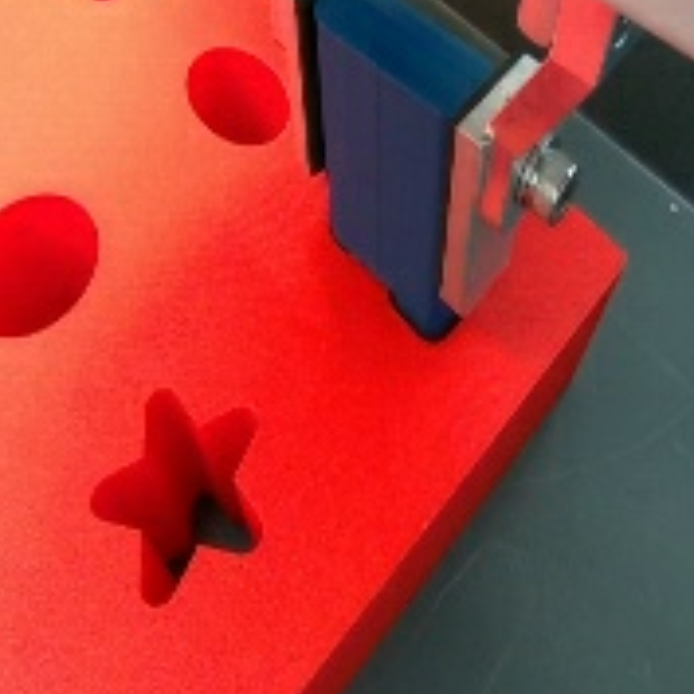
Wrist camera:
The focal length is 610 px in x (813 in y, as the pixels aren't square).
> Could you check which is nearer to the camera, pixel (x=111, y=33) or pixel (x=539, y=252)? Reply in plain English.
Of pixel (x=111, y=33) and pixel (x=539, y=252), the one in front from the camera's view is pixel (x=539, y=252).
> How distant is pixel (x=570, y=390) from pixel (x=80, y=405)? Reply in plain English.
Taking depth into account, pixel (x=80, y=405) and pixel (x=570, y=390) are 15.5 cm apart.
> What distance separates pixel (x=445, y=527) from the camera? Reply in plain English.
The range from the camera to pixel (x=445, y=527) is 15.9 cm.
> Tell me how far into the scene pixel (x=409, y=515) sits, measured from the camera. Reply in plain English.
The estimated depth of pixel (x=409, y=515) from the camera is 14.2 cm.
